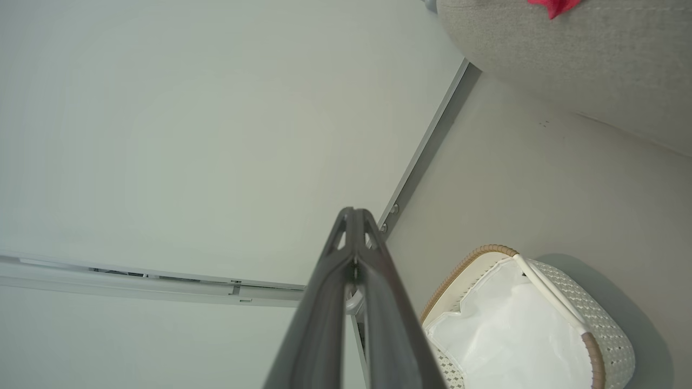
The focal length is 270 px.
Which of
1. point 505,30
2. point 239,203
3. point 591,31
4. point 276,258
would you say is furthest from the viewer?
point 276,258

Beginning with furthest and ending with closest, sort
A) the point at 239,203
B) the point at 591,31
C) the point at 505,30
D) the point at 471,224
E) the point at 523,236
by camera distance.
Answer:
1. the point at 239,203
2. the point at 471,224
3. the point at 523,236
4. the point at 505,30
5. the point at 591,31

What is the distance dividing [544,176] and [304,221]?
659mm

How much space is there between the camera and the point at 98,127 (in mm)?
582

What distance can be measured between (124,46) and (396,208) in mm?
864

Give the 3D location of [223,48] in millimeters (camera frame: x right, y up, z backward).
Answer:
(-274, 361, -571)

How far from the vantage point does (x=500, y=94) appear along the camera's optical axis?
0.654 m

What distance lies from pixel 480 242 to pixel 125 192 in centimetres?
91.3

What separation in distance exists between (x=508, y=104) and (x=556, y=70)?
41.8cm

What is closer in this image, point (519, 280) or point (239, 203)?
point (519, 280)

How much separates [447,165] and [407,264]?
0.339 metres

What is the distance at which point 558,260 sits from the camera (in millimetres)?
463

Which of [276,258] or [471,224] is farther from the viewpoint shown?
[276,258]

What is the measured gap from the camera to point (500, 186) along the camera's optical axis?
1.995 feet

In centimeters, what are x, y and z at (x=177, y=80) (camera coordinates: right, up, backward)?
(-37.8, 29.2, -57.4)

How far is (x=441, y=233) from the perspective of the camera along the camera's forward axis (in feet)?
2.495

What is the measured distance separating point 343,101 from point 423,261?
1.682 ft

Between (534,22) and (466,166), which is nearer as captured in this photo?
(534,22)

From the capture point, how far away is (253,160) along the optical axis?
739 millimetres

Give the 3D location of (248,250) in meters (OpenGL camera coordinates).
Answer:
(-0.345, -0.128, -0.915)

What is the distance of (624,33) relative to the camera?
0.168m

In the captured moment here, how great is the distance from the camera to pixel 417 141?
2.564ft

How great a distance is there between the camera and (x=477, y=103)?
72.8 centimetres
